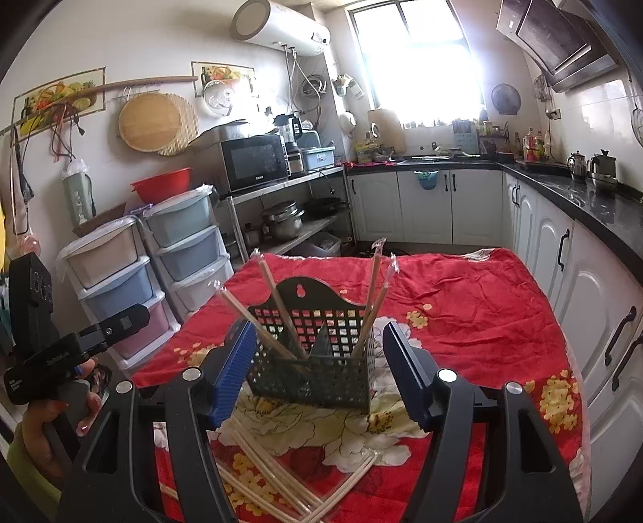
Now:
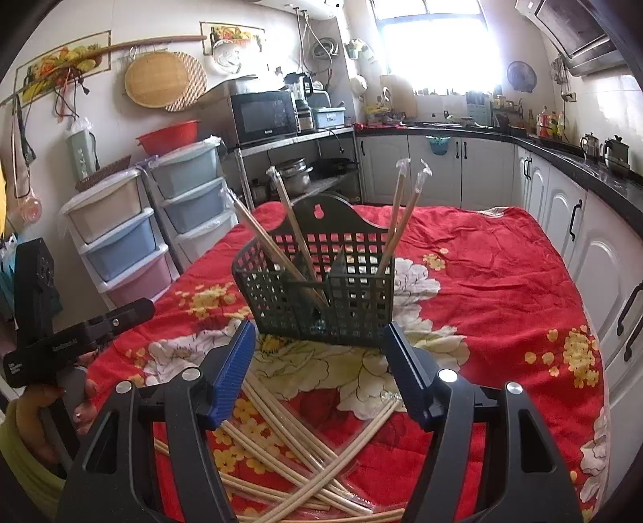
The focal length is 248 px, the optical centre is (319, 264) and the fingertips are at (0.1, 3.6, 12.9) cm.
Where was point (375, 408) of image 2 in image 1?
[356, 463]
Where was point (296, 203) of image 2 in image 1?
[280, 281]
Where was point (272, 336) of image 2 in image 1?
[265, 399]
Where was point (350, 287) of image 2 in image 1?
[330, 365]
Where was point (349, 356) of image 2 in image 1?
[332, 418]
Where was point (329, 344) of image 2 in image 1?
[315, 407]
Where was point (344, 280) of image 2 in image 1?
[324, 360]
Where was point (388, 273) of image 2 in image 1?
[364, 352]
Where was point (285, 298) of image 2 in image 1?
[273, 369]
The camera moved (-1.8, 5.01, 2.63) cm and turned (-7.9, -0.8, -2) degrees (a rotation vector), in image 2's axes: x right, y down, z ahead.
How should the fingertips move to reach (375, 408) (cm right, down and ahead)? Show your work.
In image 1: (356, 463)
Lens distortion: large, but it has little effect on this depth
Corrected for the turn = (356, 463) rotated by (7.9, 0.8, 2) degrees = (350, 413)
Disparity in x = 350 - 375 = -25 px
Pixels from centre = 350 - 319 = 31 px
Depth = (focal length · move right - pixels from centre · move ahead) / disparity = (248 · (-1.8) - 31 · 2.63) / (-25) = (-446.4 - 81.53) / (-25) = -527.93 / (-25) = 21.1 cm
Right of the camera ≈ 5.6 cm
Down from the camera ≈ 14.2 cm
Offset = (right, down, depth) - fingertips = (5.6, 14.2, 21.1) - (0.1, 3.6, 12.9) = (5.5, 10.6, 8.2) cm
Would the fingertips close on that exact spot? no
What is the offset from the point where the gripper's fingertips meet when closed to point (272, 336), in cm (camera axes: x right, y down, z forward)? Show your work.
In image 1: (265, 399)
Lens distortion: too large to triangulate
Depth by eye ≈ 29.9 cm
Right of the camera ≈ -5.9 cm
Down from the camera ≈ 9.0 cm
Offset = (right, down, depth) - fingertips = (-5.9, 9.0, 29.9) - (0.1, 3.6, 12.9) = (-6.0, 5.4, 17.0) cm
Would the fingertips close on that exact spot? no
